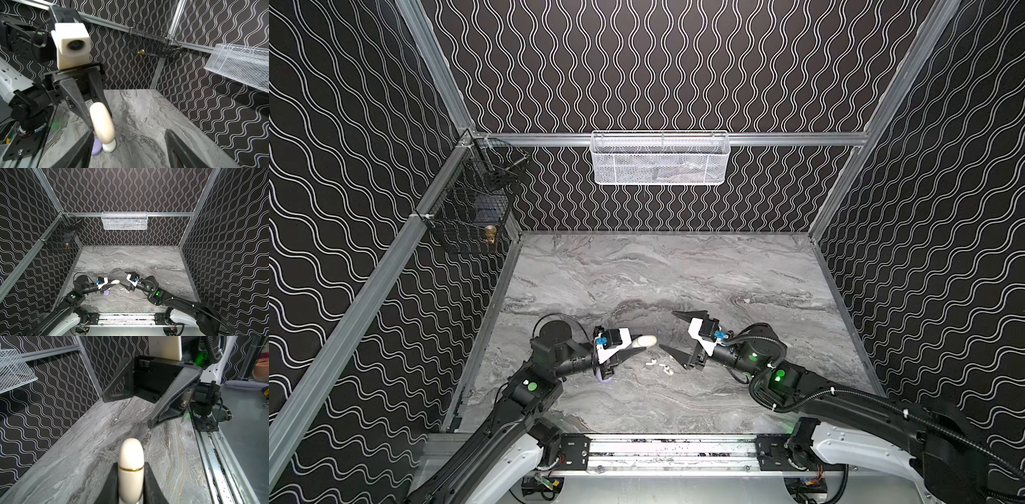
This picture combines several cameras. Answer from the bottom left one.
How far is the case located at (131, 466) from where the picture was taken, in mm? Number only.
69

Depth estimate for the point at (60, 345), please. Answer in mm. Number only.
617

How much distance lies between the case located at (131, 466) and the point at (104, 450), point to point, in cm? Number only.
38.8

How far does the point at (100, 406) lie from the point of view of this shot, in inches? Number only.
30.1

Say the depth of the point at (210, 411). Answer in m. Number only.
0.389

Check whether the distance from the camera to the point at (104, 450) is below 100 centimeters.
Yes

